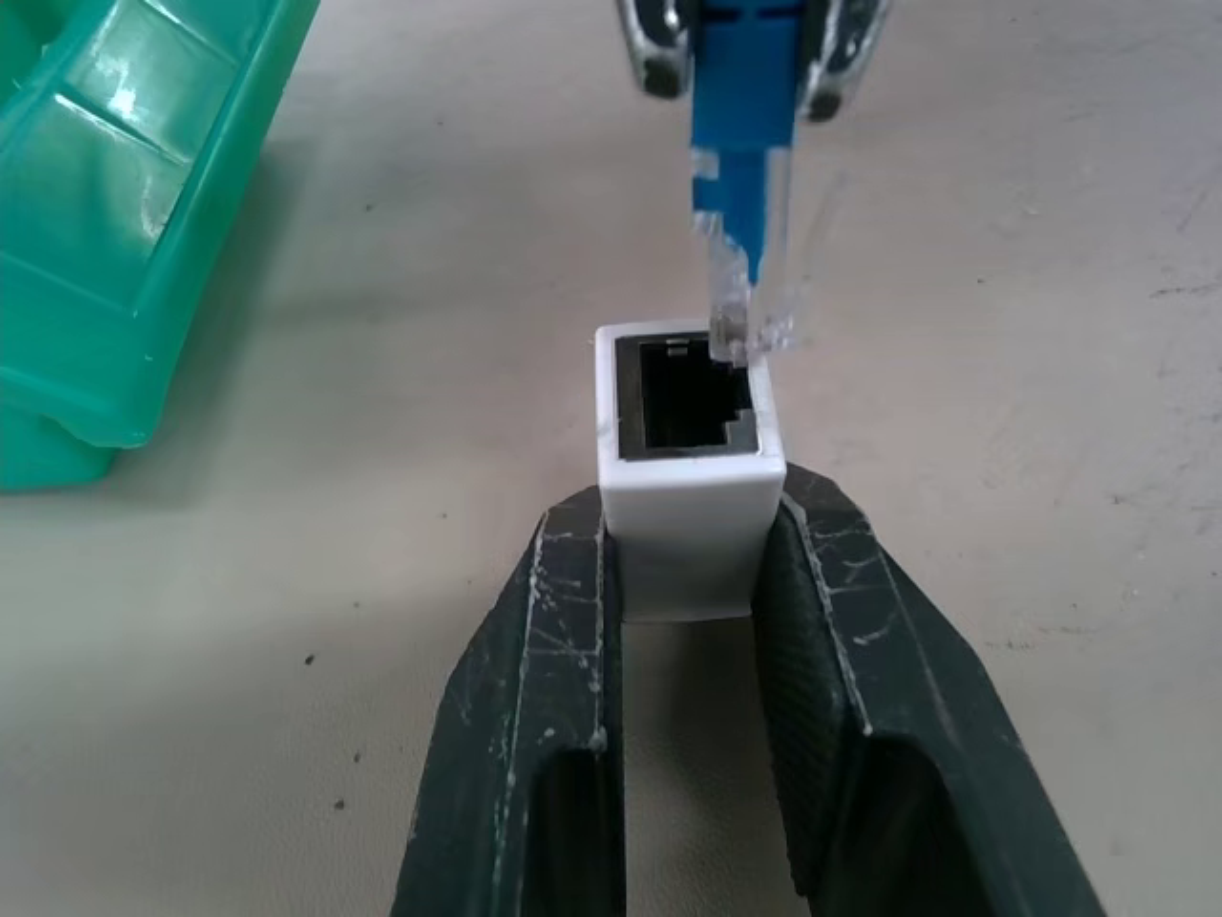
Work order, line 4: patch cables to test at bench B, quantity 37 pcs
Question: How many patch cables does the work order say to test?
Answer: The work order says to test 37 pcs.

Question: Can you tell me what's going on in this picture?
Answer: Dark gripper fingers hold a small white block with a square socket while a blue cable with a clear plastic plug hangs just above it, over a pale surface with a green plastic container at the left.

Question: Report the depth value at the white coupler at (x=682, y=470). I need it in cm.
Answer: 7

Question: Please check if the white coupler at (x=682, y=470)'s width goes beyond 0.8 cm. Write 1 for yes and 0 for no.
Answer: 1

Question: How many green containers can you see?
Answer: Just one

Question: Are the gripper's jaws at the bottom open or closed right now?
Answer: Closed on an object

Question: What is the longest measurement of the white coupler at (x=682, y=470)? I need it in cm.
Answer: 4

